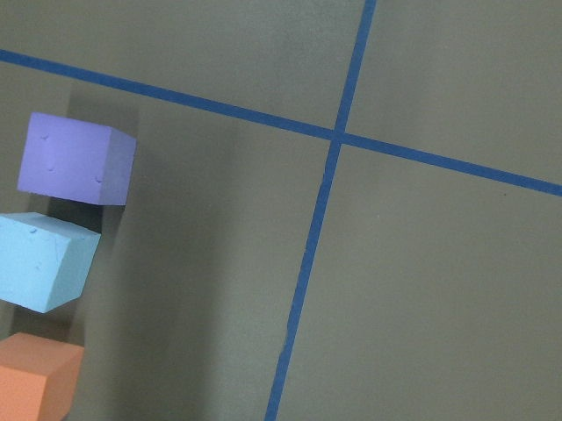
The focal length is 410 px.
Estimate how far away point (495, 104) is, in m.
0.379
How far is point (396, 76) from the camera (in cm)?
37.4
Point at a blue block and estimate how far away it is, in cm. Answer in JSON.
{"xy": [47, 252], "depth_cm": 29.8}
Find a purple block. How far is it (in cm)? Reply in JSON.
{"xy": [76, 160], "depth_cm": 30.2}
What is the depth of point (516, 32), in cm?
37.9
